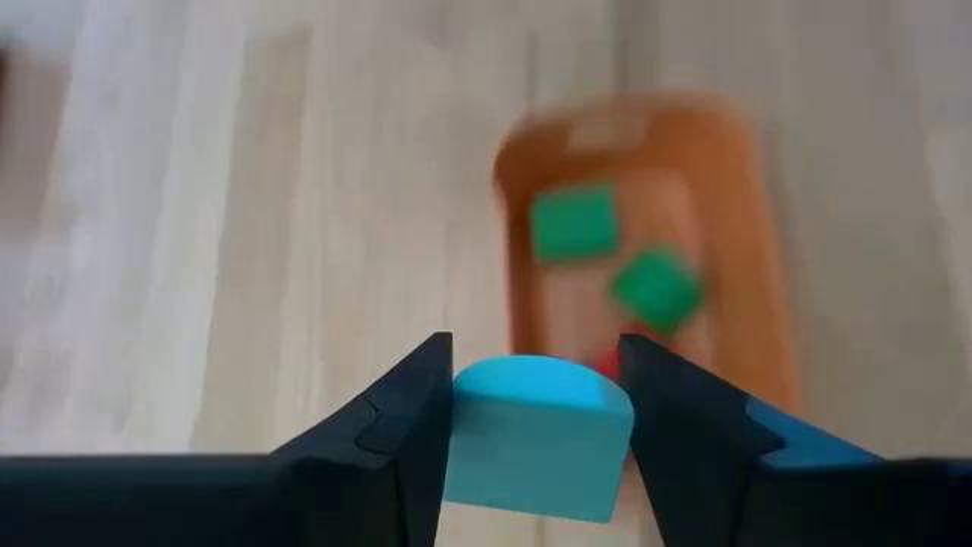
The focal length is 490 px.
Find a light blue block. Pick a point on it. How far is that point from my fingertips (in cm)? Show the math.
Where the fingertips would meet: pixel (535, 364), depth ≈ 11.0 cm
Light blue block: pixel (544, 415), depth ≈ 9.5 cm
Ahead = object depth − fingertip depth = 9.5 − 11.0 = -1.5 cm
Right of the fingertips ≈ 0.0 cm
Down from the fingertips ≈ 0.7 cm
Distance = √(ahead² + right² + down²) = √((-1.5)² + 0.0² + 0.7²) = 1.7 cm
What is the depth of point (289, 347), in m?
0.269
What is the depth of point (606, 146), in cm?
22.6
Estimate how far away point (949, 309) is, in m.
0.215
